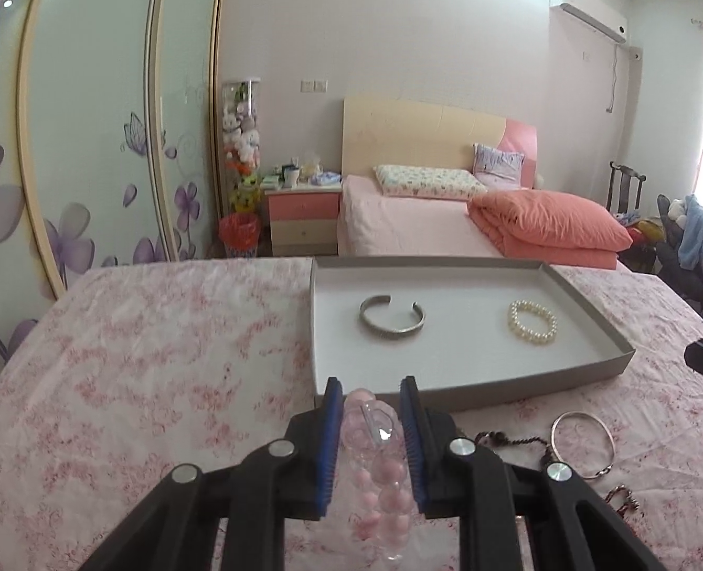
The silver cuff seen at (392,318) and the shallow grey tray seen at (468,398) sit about 132mm from each other.
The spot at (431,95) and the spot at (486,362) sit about 2211mm from each other.
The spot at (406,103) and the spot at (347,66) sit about 472mm from each other.
